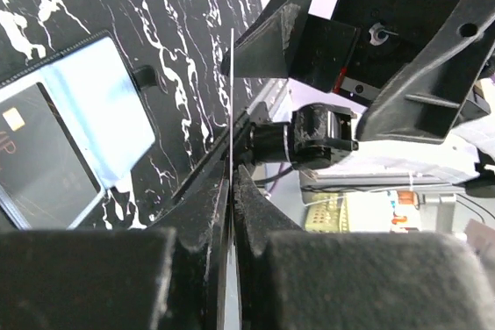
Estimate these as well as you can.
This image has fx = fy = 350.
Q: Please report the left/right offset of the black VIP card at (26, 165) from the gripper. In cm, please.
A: Best guess: 11.6 cm left.
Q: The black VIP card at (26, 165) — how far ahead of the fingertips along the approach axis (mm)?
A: Roughly 25 mm ahead of the tips.
